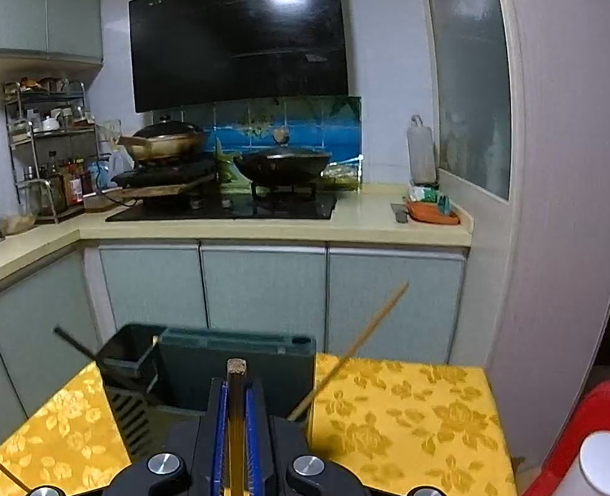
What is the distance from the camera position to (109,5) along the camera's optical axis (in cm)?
135.9

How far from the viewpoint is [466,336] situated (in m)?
0.926

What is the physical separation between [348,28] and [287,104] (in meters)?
0.408

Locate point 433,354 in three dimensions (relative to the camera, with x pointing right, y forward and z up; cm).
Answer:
(39.4, 107.1, -30.2)

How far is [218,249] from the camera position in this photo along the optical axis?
1.059 m

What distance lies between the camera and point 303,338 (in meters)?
0.359

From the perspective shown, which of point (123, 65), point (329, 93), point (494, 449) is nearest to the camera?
point (494, 449)

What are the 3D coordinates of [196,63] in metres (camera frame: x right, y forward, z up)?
(-0.378, 1.304, 0.719)

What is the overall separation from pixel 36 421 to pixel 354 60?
1489mm

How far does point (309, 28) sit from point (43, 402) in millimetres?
1540

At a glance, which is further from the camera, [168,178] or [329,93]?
[329,93]

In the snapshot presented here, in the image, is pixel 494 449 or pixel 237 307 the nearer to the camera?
pixel 494 449

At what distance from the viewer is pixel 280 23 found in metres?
1.231

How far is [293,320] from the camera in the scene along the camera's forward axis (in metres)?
1.093

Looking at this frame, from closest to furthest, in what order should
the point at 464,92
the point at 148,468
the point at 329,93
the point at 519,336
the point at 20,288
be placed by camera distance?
the point at 148,468
the point at 519,336
the point at 20,288
the point at 464,92
the point at 329,93

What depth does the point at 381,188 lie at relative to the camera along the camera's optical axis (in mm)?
1490

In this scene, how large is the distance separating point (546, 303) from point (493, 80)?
0.488 m

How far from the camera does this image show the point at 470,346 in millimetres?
894

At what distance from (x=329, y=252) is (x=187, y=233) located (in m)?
0.402

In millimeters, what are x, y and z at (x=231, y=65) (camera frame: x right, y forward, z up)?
(-244, 1300, 688)

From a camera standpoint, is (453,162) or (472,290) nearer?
(472,290)

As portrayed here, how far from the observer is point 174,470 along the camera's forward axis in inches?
2.41

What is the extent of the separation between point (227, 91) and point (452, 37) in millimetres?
825
